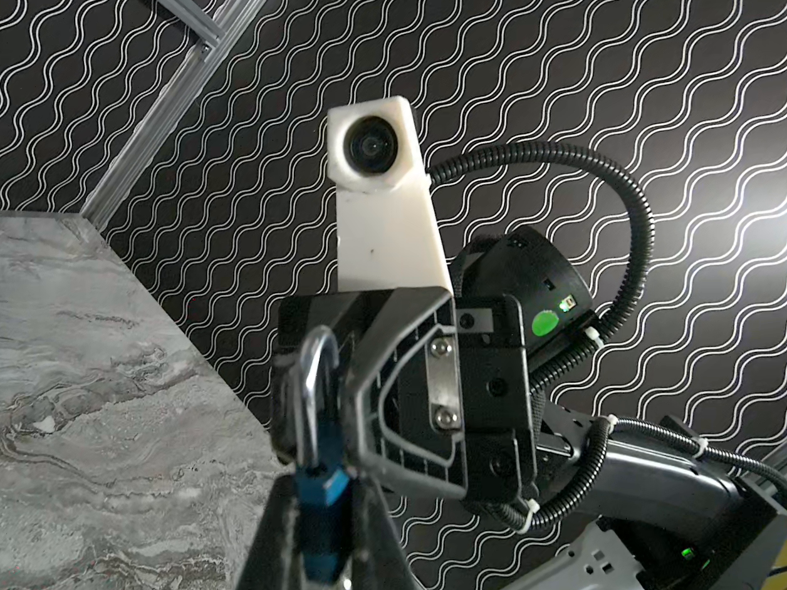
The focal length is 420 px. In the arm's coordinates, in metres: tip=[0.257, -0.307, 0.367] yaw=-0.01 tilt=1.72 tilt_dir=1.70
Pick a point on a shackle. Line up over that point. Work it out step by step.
Shackle: pixel (311, 391)
Going straight down, the gripper lands at: (327, 491)
Gap right in the image ≈ -0.018 m
Gap up in the image ≈ 0.001 m
Image right, in the arm's axes = (cos(yaw), sin(yaw)) = (cos(-0.01), sin(-0.01)) = (1.000, -0.010)
Image up, in the arm's axes = (-sin(yaw), cos(yaw)) = (0.010, 1.000)
Move = gap right × image right + gap up × image up = -0.018 × (1.000, -0.010) + 0.001 × (0.010, 1.000) = (-0.018, 0.001) m
New position = tip + move = (0.257, -0.307) + (-0.018, 0.001) = (0.239, -0.306) m
Distance to move = √((-0.018)² + 0.001²) = 0.018 m
Lined up before moving (within 0.02 m)? 0.018 < 0.02, so yes
